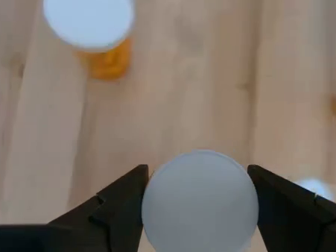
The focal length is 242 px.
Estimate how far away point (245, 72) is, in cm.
20.3
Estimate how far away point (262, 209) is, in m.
0.090
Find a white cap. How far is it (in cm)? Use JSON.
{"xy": [200, 206], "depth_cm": 8.5}
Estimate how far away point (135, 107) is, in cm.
18.5
